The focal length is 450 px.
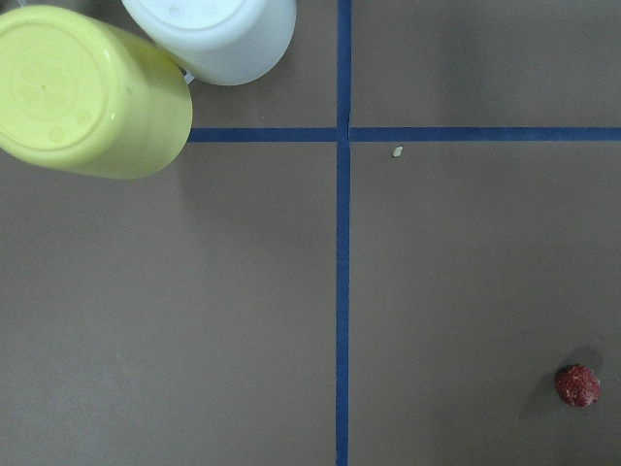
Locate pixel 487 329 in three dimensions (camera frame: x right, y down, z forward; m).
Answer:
(0.137, 0.073, 0.350)

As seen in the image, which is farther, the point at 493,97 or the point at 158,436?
the point at 158,436

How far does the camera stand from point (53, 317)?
1.090ft

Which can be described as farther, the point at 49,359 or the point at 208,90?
the point at 49,359

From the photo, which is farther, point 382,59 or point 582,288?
point 582,288

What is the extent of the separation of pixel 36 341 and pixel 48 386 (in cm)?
3.7

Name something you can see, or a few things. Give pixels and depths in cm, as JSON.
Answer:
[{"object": "white cup", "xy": [218, 33], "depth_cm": 16.5}]

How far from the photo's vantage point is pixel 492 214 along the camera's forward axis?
0.335 meters

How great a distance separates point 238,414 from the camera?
35.2 centimetres

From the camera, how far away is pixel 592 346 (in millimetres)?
357

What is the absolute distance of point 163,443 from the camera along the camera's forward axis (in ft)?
1.158

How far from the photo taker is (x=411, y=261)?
33.8 cm

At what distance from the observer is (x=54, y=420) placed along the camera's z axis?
1.134 feet

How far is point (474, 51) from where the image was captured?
0.315m

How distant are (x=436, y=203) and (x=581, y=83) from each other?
0.438ft

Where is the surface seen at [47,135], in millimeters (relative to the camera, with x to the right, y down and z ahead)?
(-95, -36, 162)

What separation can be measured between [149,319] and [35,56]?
0.721ft

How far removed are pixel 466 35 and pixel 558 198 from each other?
0.449ft
